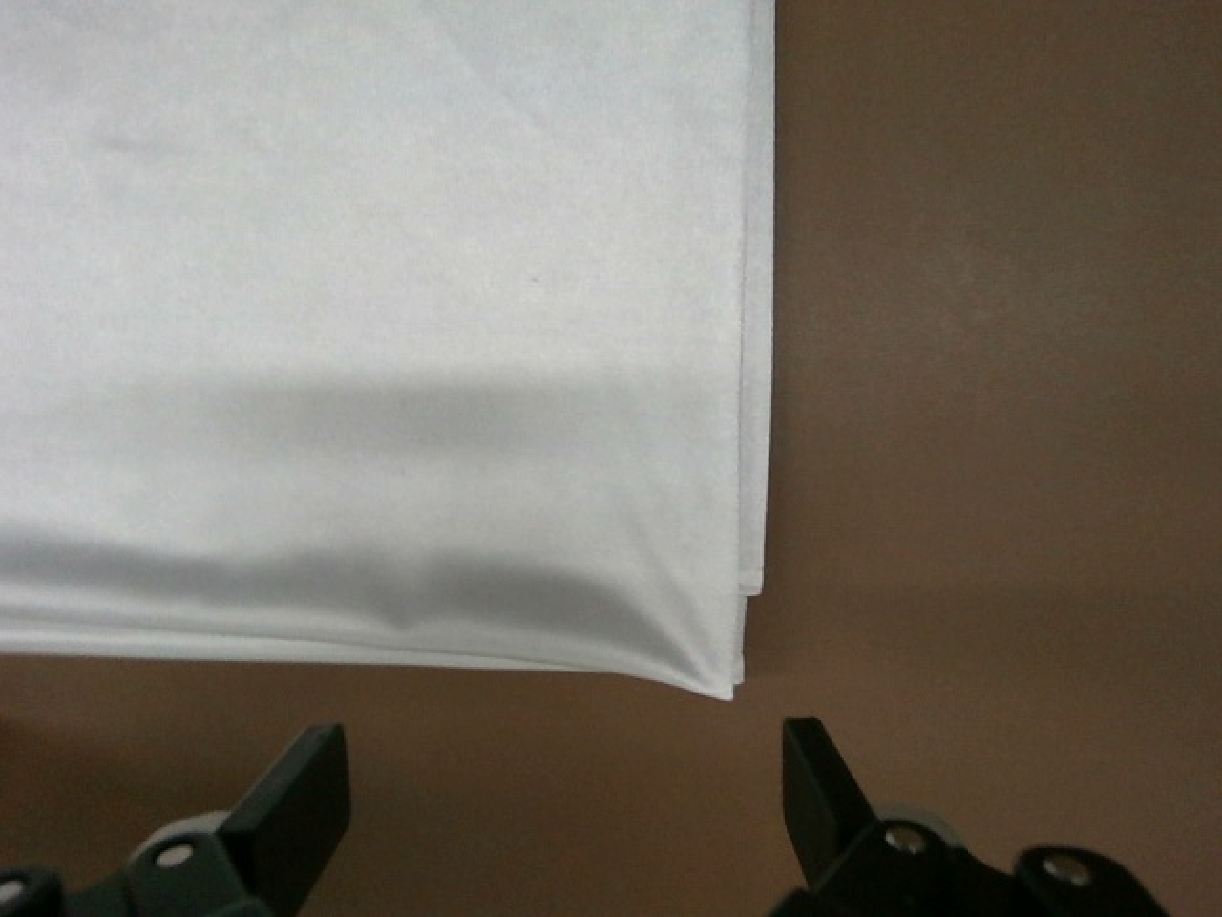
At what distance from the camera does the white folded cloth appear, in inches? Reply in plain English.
The distance between the lens and the white folded cloth is 11.6 inches.
